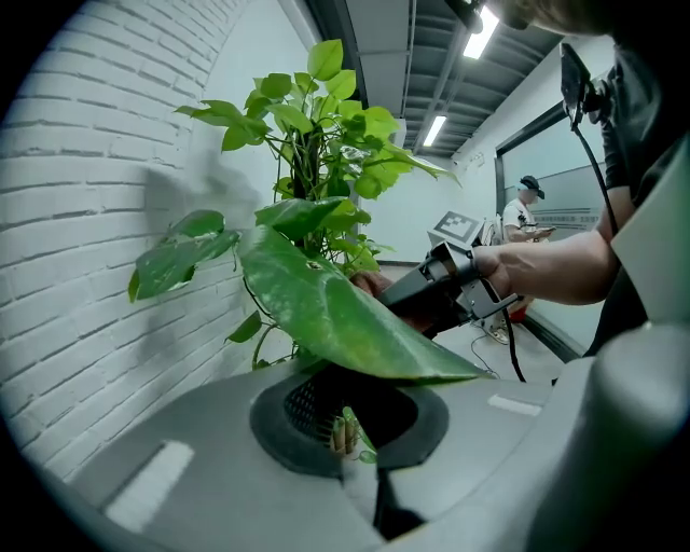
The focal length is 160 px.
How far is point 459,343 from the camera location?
1388 millimetres

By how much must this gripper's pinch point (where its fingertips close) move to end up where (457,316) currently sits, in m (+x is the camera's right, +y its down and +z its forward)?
(0.152, 0.011, 0.091)

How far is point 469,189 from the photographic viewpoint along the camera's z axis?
269.1 cm

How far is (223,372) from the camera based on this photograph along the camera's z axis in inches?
19.47

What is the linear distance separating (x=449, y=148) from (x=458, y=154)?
28.0cm

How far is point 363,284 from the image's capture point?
9.62 inches

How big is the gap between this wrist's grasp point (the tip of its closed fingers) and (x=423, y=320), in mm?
130

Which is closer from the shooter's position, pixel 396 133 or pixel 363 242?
pixel 363 242

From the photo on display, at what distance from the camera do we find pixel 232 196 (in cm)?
50.5

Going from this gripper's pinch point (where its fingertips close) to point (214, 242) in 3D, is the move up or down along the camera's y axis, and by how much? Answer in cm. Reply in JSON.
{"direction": "up", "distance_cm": 9.8}

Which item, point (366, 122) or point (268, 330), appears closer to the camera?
point (366, 122)

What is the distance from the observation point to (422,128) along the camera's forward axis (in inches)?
98.28

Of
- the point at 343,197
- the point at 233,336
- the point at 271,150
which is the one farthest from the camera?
the point at 271,150

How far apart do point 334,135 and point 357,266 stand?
0.442m

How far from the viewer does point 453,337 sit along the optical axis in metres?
1.477

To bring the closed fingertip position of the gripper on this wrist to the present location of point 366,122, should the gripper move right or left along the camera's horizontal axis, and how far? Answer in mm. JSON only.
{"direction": "right", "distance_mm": 46}

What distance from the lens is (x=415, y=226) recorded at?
3623 millimetres

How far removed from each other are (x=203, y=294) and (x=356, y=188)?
57.8cm

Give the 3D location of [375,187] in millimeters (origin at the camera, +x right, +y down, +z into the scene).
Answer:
(73, -202, 358)

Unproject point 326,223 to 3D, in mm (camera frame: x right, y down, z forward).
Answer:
(-42, -106, 348)

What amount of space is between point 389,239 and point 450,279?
3.782 m

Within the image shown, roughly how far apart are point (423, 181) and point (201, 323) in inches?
177.38

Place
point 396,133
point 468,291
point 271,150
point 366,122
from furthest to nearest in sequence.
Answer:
point 396,133 → point 271,150 → point 366,122 → point 468,291

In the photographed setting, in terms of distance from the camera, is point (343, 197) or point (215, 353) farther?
point (215, 353)

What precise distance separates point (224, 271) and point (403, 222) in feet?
12.516

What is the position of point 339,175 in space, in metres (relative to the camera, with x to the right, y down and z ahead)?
(-0.015, -0.238, 0.366)

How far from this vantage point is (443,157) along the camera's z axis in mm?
3268
